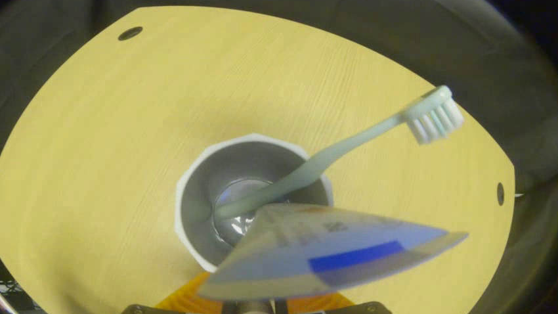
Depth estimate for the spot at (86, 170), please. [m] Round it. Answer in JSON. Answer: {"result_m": 0.17}
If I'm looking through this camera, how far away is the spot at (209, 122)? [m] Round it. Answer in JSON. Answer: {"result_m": 0.22}
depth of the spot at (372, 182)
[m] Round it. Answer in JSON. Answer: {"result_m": 0.22}
